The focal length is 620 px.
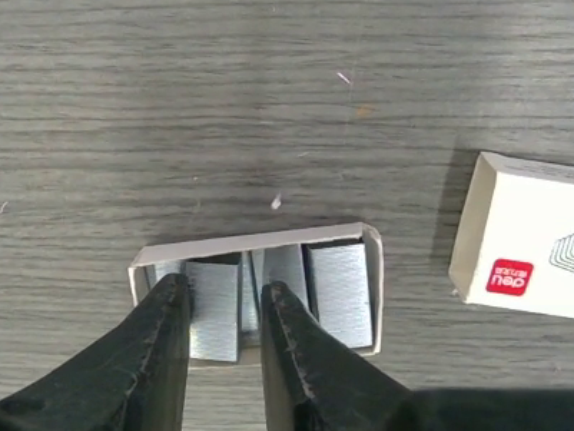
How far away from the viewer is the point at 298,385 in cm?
8.4

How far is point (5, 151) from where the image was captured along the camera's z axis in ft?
0.48

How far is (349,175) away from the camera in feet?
0.48

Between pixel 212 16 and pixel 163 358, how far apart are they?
0.08 meters

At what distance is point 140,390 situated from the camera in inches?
3.16

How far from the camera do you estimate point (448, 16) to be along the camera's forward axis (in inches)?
5.32

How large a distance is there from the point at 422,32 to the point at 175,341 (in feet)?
0.27

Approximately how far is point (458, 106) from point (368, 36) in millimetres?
25

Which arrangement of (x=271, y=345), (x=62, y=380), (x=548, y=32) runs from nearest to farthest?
1. (x=62, y=380)
2. (x=271, y=345)
3. (x=548, y=32)

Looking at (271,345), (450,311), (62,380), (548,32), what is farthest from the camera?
(450,311)

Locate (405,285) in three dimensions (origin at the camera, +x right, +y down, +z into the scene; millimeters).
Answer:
(29, 17, 156)

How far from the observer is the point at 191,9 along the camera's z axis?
136mm

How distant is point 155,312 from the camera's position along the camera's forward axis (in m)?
0.12

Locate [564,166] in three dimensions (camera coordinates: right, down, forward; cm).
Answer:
(6.1, -1.1, 14.1)

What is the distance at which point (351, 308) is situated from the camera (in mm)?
143

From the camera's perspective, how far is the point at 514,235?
132mm

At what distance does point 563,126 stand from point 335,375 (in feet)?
0.28

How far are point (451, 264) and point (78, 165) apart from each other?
94 millimetres

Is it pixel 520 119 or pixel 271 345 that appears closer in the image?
pixel 271 345

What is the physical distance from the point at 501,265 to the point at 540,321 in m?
0.03

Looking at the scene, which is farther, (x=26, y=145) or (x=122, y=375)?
(x=26, y=145)

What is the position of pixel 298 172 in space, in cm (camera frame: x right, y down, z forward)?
(0.2, -1.0, 14.7)
